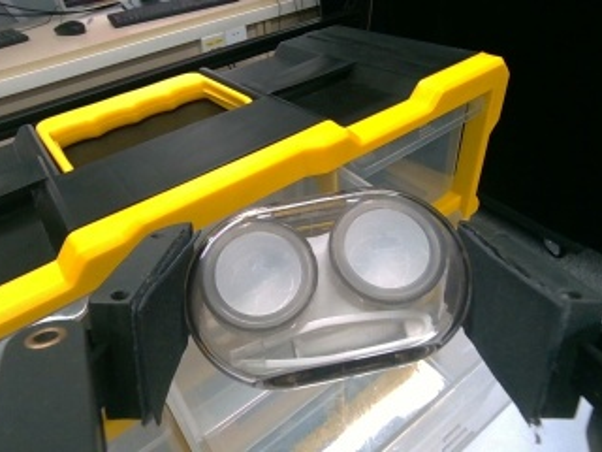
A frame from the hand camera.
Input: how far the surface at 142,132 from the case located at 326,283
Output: 20.9 centimeters.
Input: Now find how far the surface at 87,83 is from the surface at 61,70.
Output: 7.0 centimeters.
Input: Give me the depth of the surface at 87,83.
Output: 108.5 centimeters.
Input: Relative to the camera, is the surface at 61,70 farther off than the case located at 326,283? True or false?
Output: True.
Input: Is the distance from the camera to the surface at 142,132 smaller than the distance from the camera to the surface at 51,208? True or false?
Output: False.
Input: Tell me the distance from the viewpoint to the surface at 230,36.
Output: 129.4 centimeters.
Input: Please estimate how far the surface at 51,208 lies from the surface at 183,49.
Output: 119.8 centimeters.
